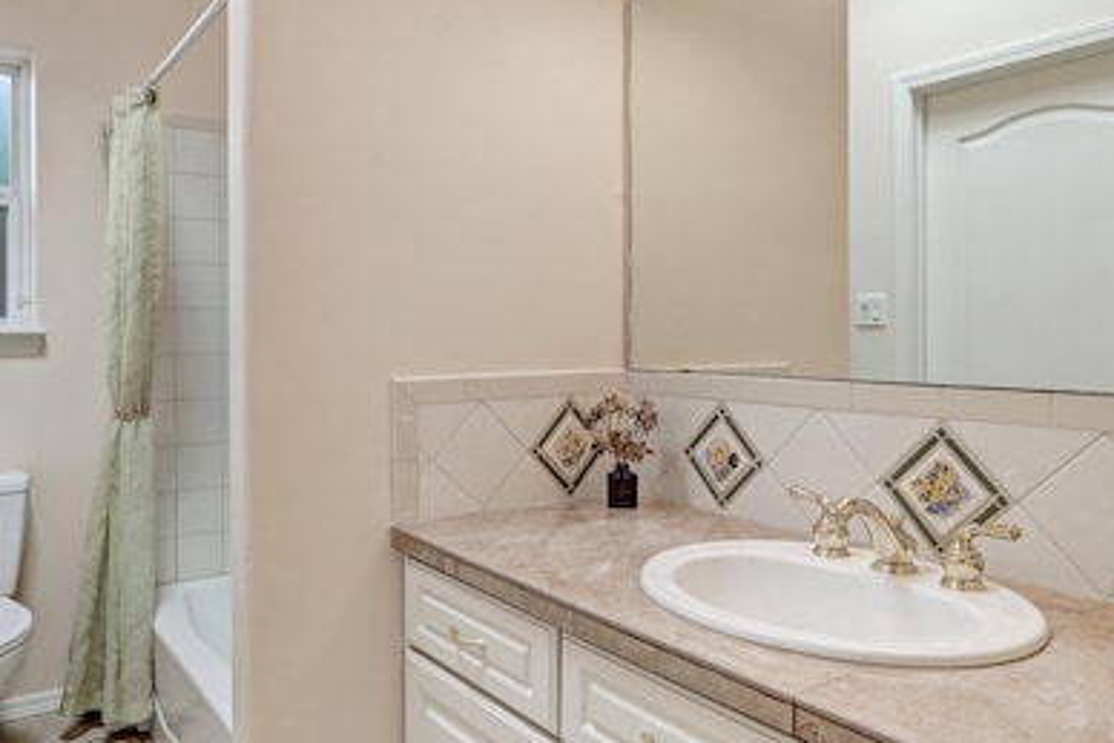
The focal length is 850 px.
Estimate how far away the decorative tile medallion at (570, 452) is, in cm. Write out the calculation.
Edges: (584, 412), (544, 468)
Real size: about 14.5 cm
Size in pixels = sqrt((584 - 544)^2 + (468 - 412)^2) = 69 px
Depth = focal length * real size / size in pixels = 850 * 14.5 / 69 = 178.6 cm
